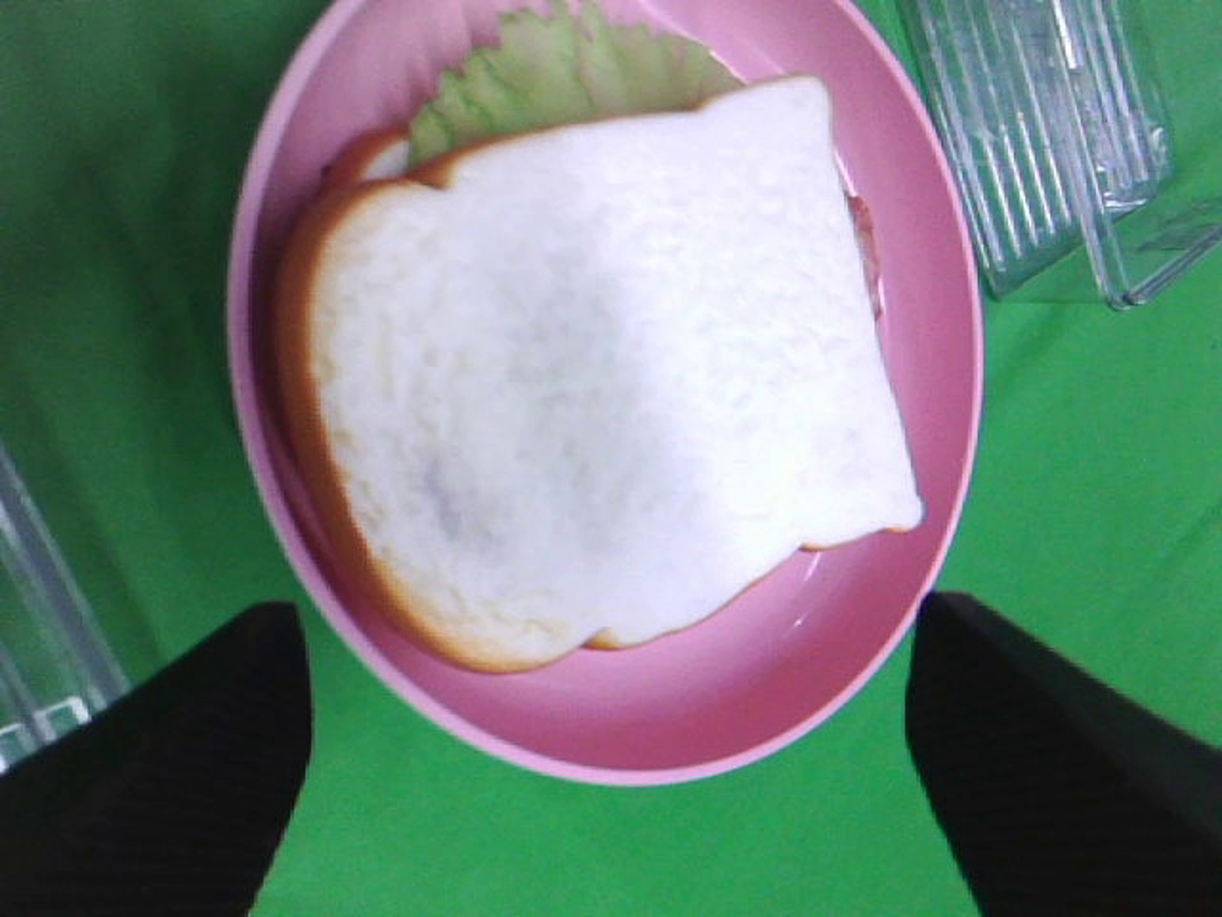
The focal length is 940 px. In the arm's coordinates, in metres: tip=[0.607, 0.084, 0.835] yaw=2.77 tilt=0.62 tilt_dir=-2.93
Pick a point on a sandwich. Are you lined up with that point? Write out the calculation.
Sandwich: pixel (579, 362)
Spot straight below the gripper: (437, 579)
Gap right in the image ≈ 0.027 m
Gap up in the image ≈ 0.040 m
Image right, in the arm's axes = (cos(yaw), sin(yaw)) = (cos(2.77), sin(2.77)) = (-0.932, 0.363)
Image up, in the arm's axes = (-sin(yaw), cos(yaw)) = (-0.363, -0.932)
Move = gap right × image right + gap up × image up = 0.027 × (-0.932, 0.363) + 0.040 × (-0.363, -0.932) = (-0.040, -0.027) m
New position = tip + move = (0.607, 0.084) + (-0.040, -0.027) = (0.567, 0.057) m
Length of the move = √((-0.040)² + (-0.027)²) = 0.048 m
Lined up (within 0.02 m)? 0.048 ≥ 0.02, so no
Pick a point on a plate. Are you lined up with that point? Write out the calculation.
Plate: pixel (690, 705)
Spot straight below the gripper: (437, 579)
Gap right in the image ≈ 0.082 m
Gap up in the image ≈ -0.048 m
Image right, in the arm's axes = (cos(yaw), sin(yaw)) = (cos(2.77), sin(2.77)) = (-0.932, 0.363)
Image up, in the arm's axes = (-sin(yaw), cos(yaw)) = (-0.363, -0.932)
Move = gap right × image right + gap up × image up = 0.082 × (-0.932, 0.363) + (-0.048) × (-0.363, -0.932) = (-0.059, 0.075) m
New position = tip + move = (0.607, 0.084) + (-0.059, 0.075) = (0.548, 0.159) m
Length of the move = √((-0.059)² + 0.075²) = 0.095 m
Lined up (within 0.02 m)? 0.095 ≥ 0.02, so no
